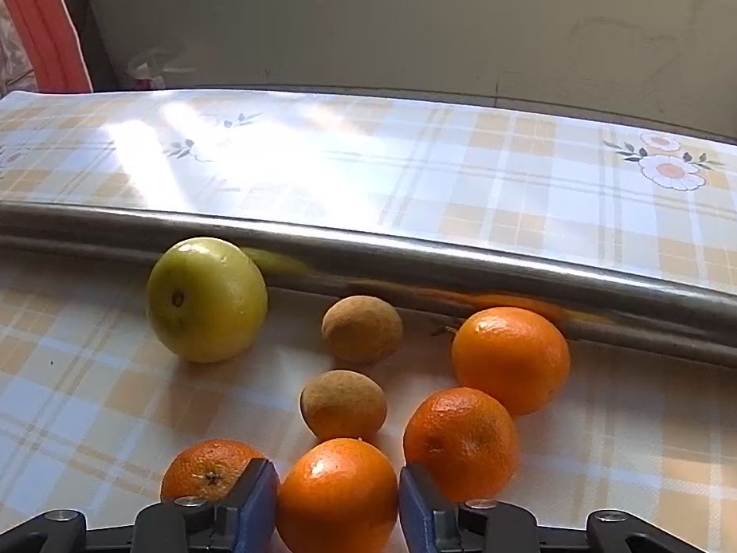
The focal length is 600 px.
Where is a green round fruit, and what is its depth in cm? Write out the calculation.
Location: (204, 290)
Edges: (207, 237), (207, 362)
Span in the image = 362 − 237 = 125 px
Physical span ≈ 5.0 cm
Distance from the camera = focal length × physical span ÷ span in the image = 600 × 5.0 ÷ 125 = 24.0 cm
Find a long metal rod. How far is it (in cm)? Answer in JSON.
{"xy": [621, 308], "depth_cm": 21.4}
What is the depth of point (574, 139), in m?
0.340
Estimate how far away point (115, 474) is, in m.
0.226
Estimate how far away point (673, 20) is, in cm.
104.7
